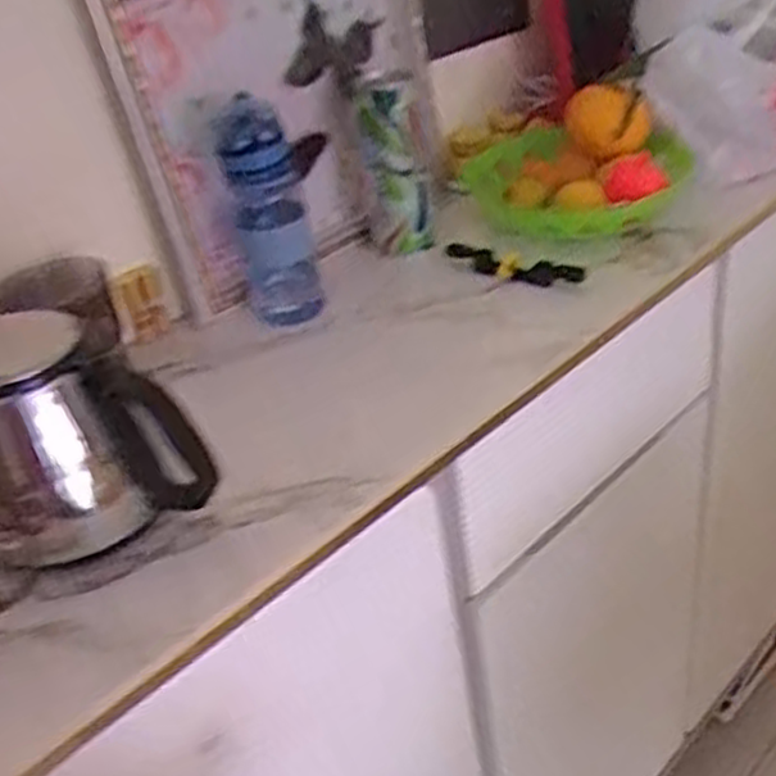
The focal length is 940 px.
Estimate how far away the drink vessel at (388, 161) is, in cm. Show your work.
Edges: (379, 72), (409, 254)
Physical size ≈ 17.7 cm
Size in pixels = √((409 − 379)² + (254 − 72)²) = 184 px
Distance from the camera = focal length × physical size / size in pixels = 940 × 17.7 / 184 = 90.4 cm
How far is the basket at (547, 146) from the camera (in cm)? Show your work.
Edges: (458, 174), (683, 185)
Physical size ≈ 23.2 cm
Size in pixels = √((683 − 458)² + (185 − 174)²) = 225 px
Distance from the camera = focal length × physical size / size in pixels = 940 × 23.2 / 225 = 96.9 cm
